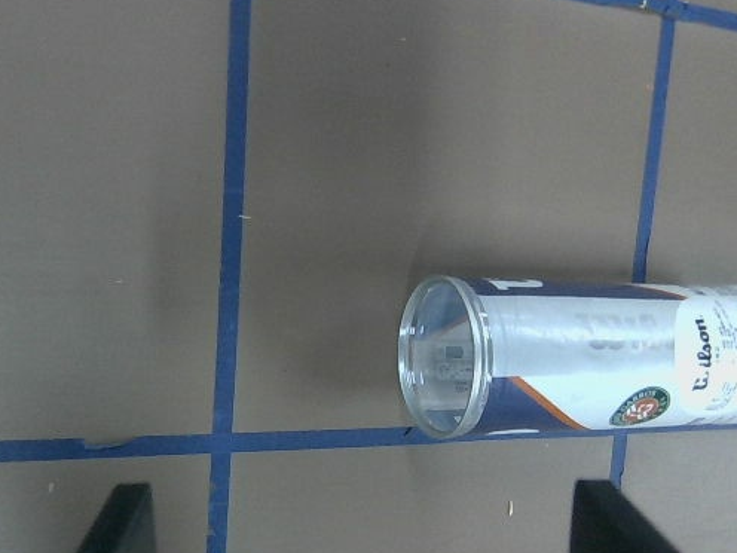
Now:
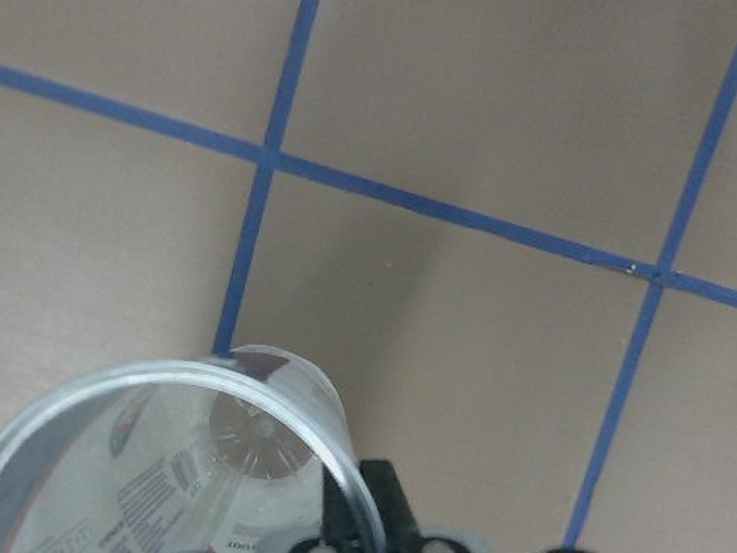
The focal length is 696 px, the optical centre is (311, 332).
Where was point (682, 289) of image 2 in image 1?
[691, 20]
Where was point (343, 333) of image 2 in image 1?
[371, 129]
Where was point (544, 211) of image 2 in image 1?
out of view
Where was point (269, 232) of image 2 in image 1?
[263, 18]
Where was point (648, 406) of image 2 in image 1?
[684, 154]
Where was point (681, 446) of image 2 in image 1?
[720, 191]
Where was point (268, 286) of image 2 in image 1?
[275, 86]
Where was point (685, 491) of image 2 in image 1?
[732, 237]
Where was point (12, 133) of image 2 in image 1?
out of view
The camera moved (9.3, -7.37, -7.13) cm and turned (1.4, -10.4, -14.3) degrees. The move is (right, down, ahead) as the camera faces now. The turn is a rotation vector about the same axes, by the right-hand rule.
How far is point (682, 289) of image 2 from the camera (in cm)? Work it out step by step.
Match in image 1: (691, 20)
Lens distortion: small
With the camera's turn undone = (691, 20) rotated by (-1.4, 10.4, 14.3) degrees = (946, 132)
Shift in x = 946 - 682 = 264 px
Pixels from centre = 946 - 311 = 635 px
Depth = (focal length · move right - pixels from centre · move ahead) / shift = (696 · 9.3 - 635 · (-7.13)) / 264 = (6472.8 - (-4527.55)) / 264 = 11000.35 / 264 = 41.7 cm
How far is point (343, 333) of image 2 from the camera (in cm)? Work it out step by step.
Match in image 1: (371, 129)
Lens distortion: small
With the camera's turn undone = (371, 129) rotated by (-1.4, 10.4, 14.3) degrees = (548, 177)
Shift in x = 548 - 343 = 205 px
Pixels from centre = 548 - 311 = 237 px
Depth = (focal length · move right - pixels from centre · move ahead) / shift = (696 · 9.3 - 237 · (-7.13)) / 205 = (6472.8 - (-1689.81)) / 205 = 8162.61 / 205 = 39.8 cm
